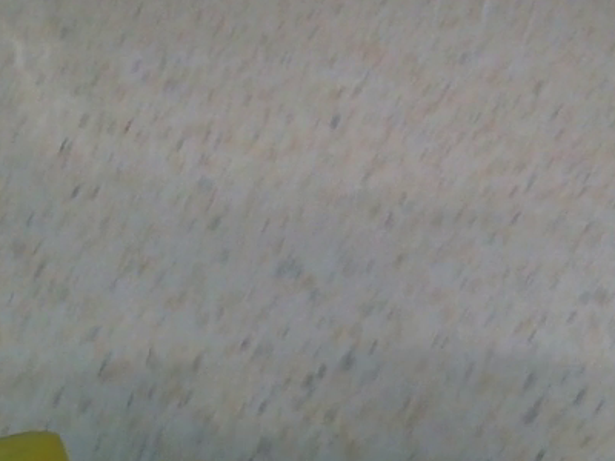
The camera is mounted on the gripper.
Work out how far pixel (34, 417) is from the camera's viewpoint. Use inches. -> 6.4 in, roughly.
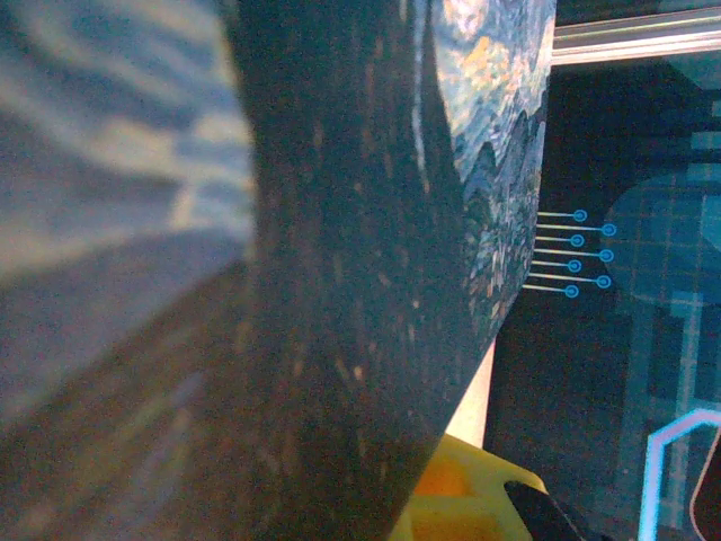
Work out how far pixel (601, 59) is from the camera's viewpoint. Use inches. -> 24.9 in, roughly.
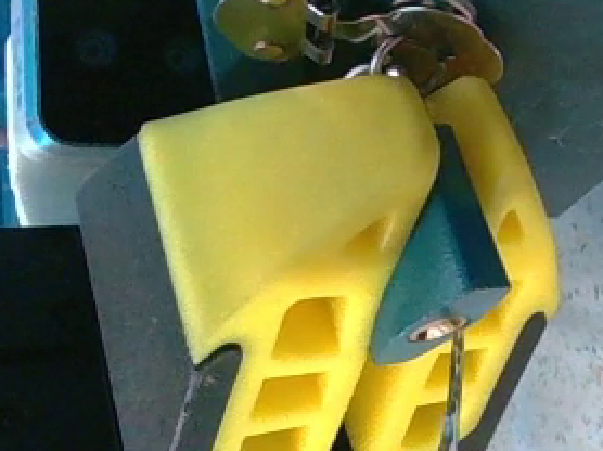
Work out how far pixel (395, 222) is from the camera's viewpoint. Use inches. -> 4.0 in, roughly.
